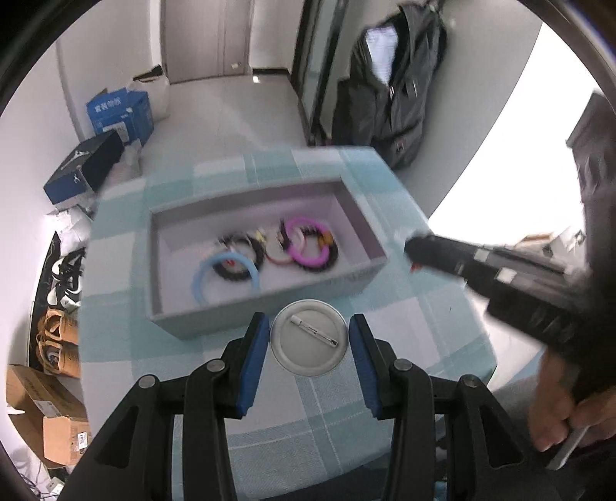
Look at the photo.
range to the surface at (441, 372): 19.8 centimeters
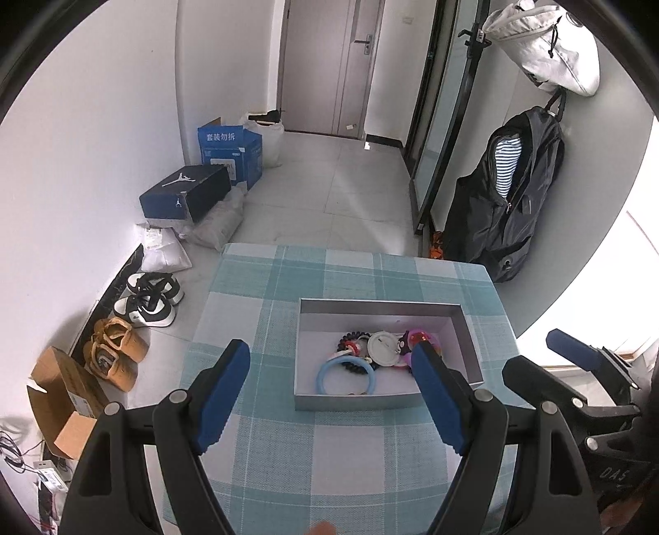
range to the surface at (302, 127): 215.6 centimeters
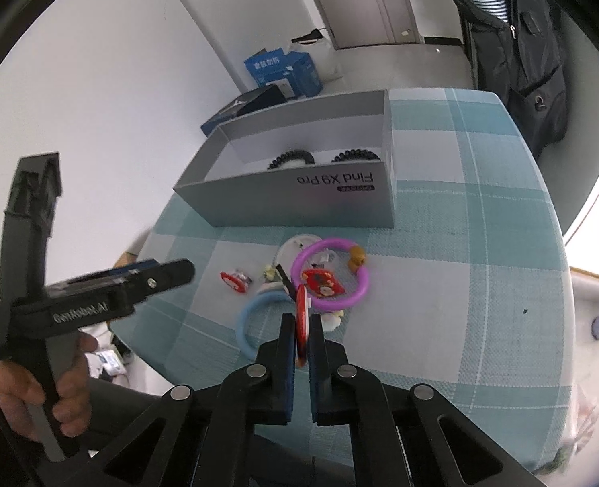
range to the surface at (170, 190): 97.9 centimeters
